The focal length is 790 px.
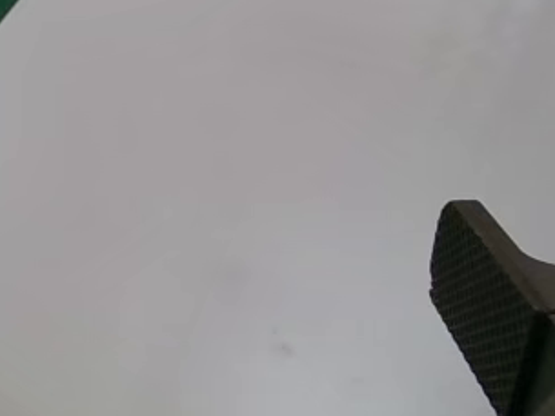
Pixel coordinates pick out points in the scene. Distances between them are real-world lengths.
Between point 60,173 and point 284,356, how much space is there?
16.8 cm

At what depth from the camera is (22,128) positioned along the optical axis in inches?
18.18

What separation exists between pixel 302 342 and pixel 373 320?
4.3 cm

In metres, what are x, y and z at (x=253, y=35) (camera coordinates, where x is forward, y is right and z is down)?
(0.504, -0.016, -0.110)

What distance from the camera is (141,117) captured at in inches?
18.76

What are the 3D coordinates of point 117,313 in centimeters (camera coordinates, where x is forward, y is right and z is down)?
(44.4, -9.2, 6.0)

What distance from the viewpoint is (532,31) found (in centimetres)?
53.9

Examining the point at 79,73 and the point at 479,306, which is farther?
the point at 79,73

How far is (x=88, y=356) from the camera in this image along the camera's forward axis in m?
0.435

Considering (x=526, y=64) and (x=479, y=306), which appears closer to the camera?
(x=479, y=306)

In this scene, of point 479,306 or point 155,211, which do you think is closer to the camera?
point 479,306

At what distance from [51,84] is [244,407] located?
0.733ft

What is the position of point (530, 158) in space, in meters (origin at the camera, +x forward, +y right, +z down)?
(0.515, 0.150, -0.030)

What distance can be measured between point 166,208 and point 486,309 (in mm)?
335

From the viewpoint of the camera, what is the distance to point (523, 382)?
135mm

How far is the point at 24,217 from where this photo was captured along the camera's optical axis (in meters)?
0.448

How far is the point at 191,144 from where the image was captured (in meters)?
0.478

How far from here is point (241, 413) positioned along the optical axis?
44.2 centimetres

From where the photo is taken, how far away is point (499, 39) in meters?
0.533

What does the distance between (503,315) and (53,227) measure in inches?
13.87

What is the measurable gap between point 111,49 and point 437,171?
21.3 cm
